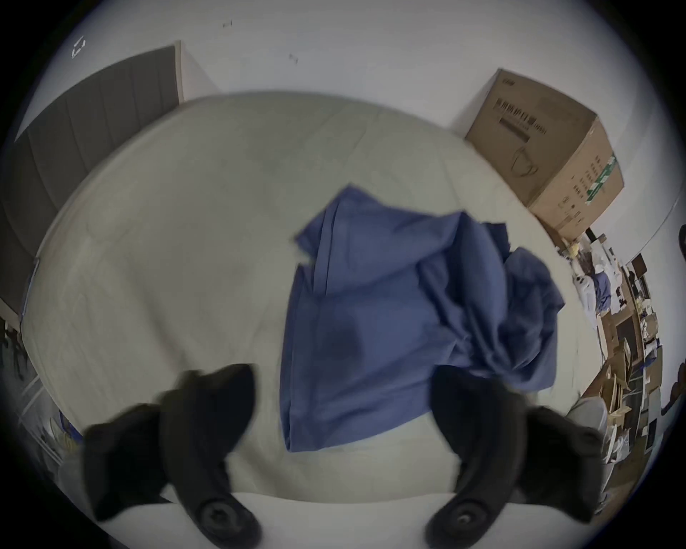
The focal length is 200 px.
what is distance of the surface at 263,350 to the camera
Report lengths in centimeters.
The distance between the lens and the surface at 263,350 is 15.1 cm.
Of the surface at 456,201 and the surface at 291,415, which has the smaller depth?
The surface at 456,201 and the surface at 291,415 differ in depth, and the closer of them is the surface at 291,415.
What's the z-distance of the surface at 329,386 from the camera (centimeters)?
From the viewpoint of this photo, the surface at 329,386 is 14.5 cm away.
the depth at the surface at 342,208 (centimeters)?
The z-distance from the camera to the surface at 342,208 is 23.4 cm.
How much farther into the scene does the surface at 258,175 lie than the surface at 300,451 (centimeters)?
Depth-wise, the surface at 258,175 exceeds the surface at 300,451 by 14.0 cm.
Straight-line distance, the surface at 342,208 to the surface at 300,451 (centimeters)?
The distance separating the surface at 342,208 and the surface at 300,451 is roughly 25.0 cm.
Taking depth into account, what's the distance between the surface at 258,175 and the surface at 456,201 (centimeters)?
The vector from the surface at 258,175 to the surface at 456,201 has a length of 35.0 cm.
